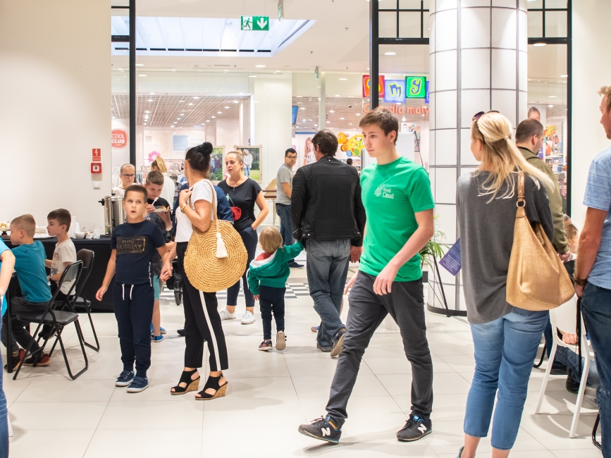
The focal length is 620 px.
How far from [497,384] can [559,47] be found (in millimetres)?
6113

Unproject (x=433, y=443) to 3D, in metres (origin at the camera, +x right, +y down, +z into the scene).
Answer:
(0.63, 1.06, 3.08)

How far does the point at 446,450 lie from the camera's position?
2.99m

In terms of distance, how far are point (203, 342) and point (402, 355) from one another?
1.66 meters

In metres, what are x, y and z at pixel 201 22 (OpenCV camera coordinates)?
(-2.04, -4.04, 12.21)

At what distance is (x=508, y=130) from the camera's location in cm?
243

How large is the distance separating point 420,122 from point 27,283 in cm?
556

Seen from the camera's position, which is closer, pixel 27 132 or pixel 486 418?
pixel 486 418

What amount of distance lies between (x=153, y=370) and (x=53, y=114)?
404cm

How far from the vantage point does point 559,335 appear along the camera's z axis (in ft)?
12.3

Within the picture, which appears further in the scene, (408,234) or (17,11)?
(17,11)

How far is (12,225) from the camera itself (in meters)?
4.28

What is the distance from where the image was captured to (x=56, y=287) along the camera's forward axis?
4.81 metres

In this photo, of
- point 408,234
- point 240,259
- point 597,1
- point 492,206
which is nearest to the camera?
point 492,206

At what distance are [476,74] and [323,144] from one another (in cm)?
215

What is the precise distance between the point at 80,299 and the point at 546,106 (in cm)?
567

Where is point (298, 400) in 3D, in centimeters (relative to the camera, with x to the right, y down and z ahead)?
(-4, 103, 374)

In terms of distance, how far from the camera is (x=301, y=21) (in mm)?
11672

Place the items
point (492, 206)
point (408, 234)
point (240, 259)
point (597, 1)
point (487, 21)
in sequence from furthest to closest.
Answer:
point (597, 1) → point (487, 21) → point (240, 259) → point (408, 234) → point (492, 206)

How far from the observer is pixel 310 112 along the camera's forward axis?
2020cm

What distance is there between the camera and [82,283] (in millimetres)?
4677

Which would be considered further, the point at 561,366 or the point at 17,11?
the point at 17,11

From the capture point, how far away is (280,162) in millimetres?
16360
